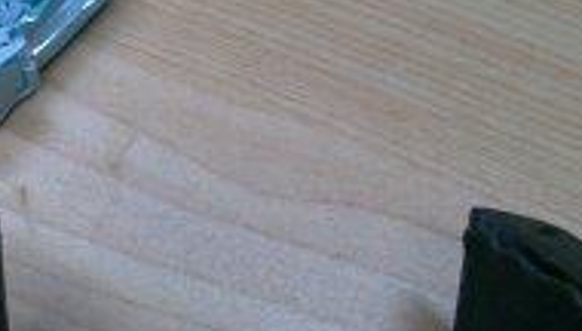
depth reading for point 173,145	12.2 cm
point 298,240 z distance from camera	11.5 cm
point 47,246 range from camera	10.7 cm
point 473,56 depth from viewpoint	14.5 cm
